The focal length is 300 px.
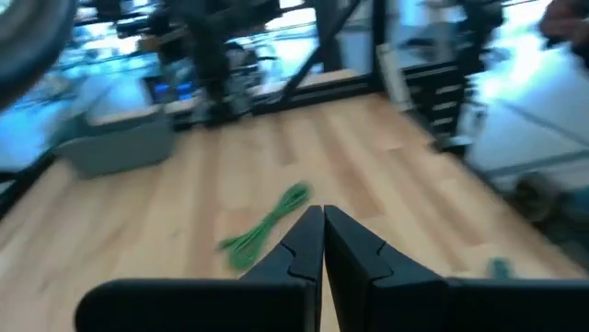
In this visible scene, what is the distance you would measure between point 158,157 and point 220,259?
0.971 feet

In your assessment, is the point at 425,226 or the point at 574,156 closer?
the point at 425,226

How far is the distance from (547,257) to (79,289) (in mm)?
534

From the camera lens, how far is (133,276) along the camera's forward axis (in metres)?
0.365

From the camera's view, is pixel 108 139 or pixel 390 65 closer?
pixel 108 139

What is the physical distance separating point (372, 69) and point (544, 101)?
2295 mm

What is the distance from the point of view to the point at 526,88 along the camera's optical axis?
2.418 m

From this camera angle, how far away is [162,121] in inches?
21.99

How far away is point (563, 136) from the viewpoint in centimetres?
183.9

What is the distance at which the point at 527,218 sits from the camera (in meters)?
0.345

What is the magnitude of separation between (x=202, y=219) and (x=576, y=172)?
1.982m

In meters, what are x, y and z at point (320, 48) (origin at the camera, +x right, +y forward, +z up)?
(0.051, 0.623, 0.252)

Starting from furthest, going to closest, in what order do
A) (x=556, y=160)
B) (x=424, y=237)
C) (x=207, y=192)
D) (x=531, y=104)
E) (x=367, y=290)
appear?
(x=531, y=104) > (x=556, y=160) > (x=207, y=192) > (x=424, y=237) > (x=367, y=290)

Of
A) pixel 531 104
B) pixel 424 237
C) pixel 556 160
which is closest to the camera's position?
pixel 424 237

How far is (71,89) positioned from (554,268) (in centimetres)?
490.1

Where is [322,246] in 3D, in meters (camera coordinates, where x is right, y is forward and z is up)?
(0.007, 0.077, -0.020)

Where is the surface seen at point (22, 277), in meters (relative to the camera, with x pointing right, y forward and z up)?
(-0.359, 0.387, -0.141)

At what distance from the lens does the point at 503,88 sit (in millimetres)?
2492

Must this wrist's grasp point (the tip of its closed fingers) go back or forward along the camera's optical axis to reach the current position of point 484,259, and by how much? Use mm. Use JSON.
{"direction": "forward", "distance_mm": 210}

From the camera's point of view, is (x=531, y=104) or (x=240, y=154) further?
(x=531, y=104)

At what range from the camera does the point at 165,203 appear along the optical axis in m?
0.472

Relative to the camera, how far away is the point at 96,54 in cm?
416.5

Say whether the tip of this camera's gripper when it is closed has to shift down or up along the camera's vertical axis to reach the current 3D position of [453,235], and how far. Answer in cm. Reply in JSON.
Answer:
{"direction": "down", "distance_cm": 6.0}

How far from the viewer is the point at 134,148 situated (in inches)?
21.59

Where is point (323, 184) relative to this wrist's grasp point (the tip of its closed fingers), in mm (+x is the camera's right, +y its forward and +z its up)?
(31, 350, -5)

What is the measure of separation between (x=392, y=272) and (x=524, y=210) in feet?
1.247

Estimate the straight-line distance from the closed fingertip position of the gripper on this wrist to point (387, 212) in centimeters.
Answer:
30.9
